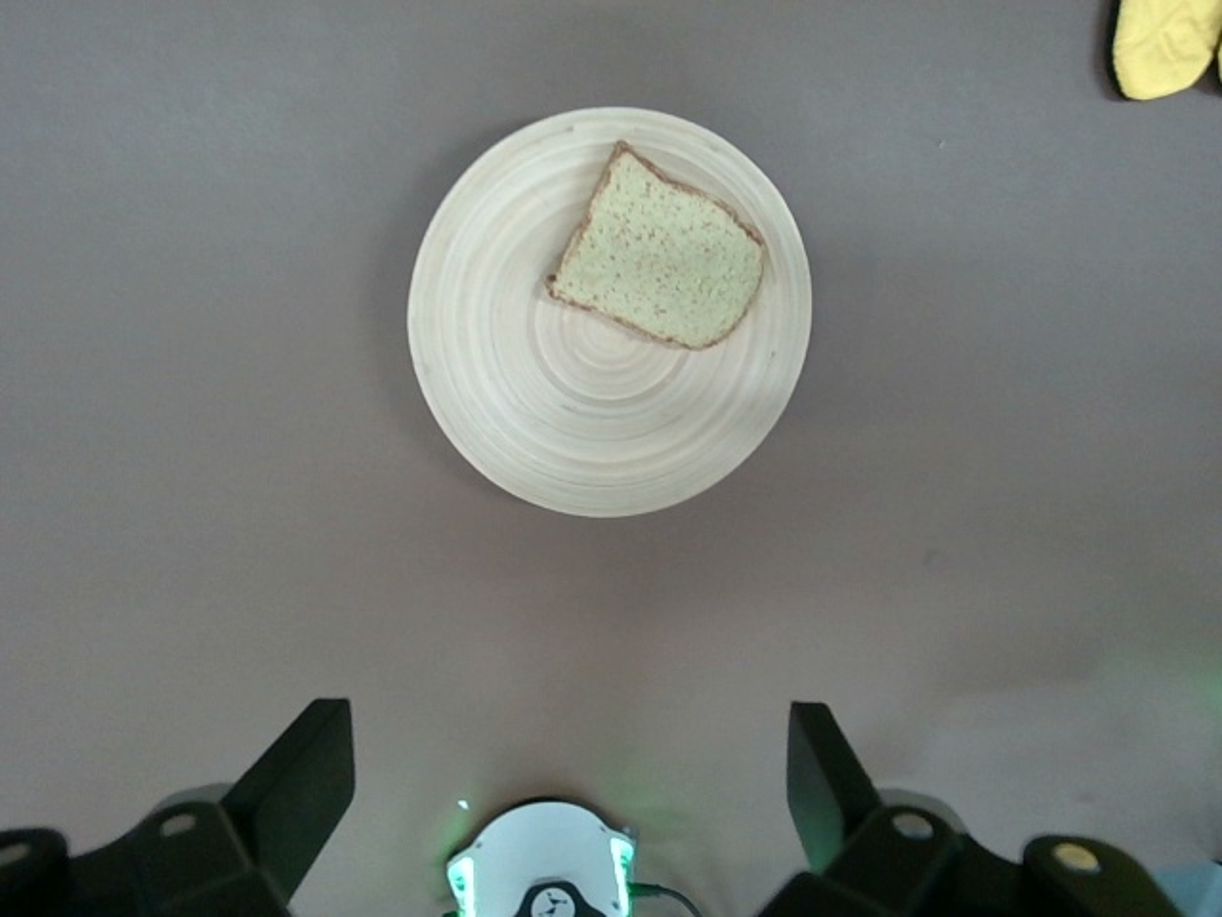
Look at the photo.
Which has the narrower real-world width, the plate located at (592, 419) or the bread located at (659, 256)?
bread
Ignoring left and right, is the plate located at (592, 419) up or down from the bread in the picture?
down
